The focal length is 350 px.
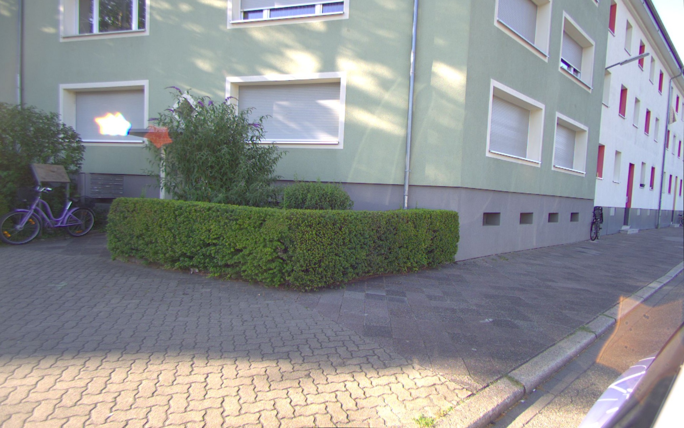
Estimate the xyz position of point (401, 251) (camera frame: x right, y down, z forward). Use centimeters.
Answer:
(111, 70, 614)

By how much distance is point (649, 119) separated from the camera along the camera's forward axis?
20.7 metres

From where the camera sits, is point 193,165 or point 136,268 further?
point 193,165

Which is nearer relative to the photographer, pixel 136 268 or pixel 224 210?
pixel 224 210

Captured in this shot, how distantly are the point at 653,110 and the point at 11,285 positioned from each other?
93.1 feet

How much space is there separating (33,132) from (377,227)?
801cm

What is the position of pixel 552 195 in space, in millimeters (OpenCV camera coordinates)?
(6651, -426, 10930)

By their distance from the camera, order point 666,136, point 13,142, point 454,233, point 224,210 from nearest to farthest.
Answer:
point 224,210, point 454,233, point 13,142, point 666,136

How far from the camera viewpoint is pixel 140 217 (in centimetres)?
549

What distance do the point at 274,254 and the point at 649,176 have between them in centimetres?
2509

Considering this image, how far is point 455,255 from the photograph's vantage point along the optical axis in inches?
292

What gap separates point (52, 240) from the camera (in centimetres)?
735

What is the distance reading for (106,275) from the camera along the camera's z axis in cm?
506

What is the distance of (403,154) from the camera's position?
7901 mm

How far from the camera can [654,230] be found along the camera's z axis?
1959 centimetres

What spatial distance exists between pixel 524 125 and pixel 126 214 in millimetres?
9997

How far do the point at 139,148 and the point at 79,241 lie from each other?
331cm

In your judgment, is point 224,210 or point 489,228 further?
point 489,228

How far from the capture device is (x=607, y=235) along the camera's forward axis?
1512cm

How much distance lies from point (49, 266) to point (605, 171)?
1890 centimetres

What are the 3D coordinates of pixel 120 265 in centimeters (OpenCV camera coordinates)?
(-339, 84, 552)

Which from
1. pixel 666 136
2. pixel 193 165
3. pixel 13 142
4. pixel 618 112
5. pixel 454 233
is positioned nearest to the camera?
pixel 193 165

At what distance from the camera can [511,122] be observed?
9588 millimetres
